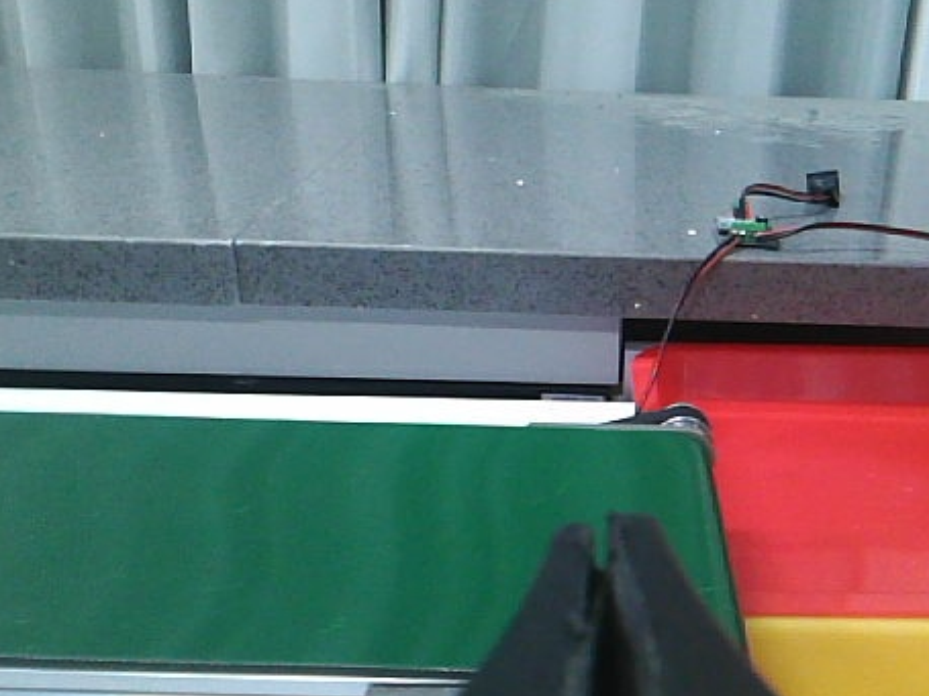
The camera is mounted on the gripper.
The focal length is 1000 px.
Prompt: Is the red tray at pixel column 917, row 482 on the gripper's right or left side? Tell me briefly.
Response: My answer: right.

Prompt: Is the green conveyor belt at pixel column 186, row 541 leftward or rightward of the gripper? Tell me briefly.
Response: The answer is left.

Prompt: How far is the green conveyor belt at pixel column 186, row 541 beyond where the jaws currently end, along the gripper axis? Report lengths in centimeters. Tell me briefly.
Response: 19.6cm or so.

Prompt: Project the fingertip-to-red tray at pixel column 917, row 482 vector onto the approach axis: how long is it? Report lengths in centimeters. Tell me briefly.
Response: Something like 36.5cm.

